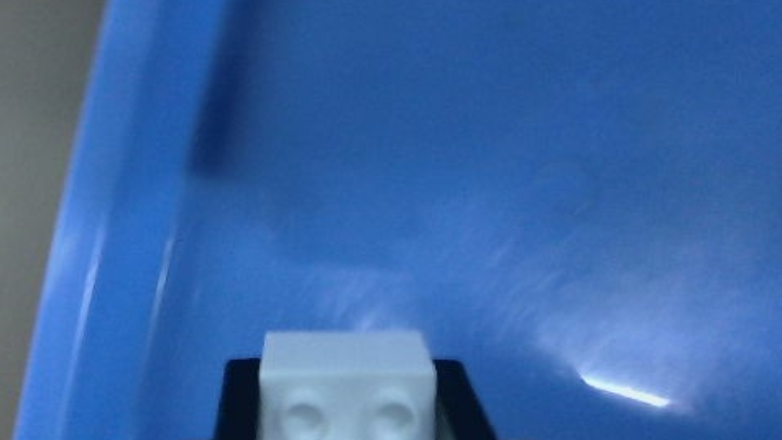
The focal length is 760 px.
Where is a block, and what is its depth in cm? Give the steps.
Location: (347, 398)
Opposite edges: (260, 424), (434, 424)
Apparent size = 434 - 260 = 174 px
Actual size: about 3.1 cm
Depth = focal length * actual size / apparent size = 760 * 3.1 / 174 = 13.5 cm
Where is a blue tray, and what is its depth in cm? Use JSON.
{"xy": [454, 69], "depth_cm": 21.3}
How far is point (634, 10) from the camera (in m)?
0.207
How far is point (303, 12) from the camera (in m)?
0.217
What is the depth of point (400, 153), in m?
0.217
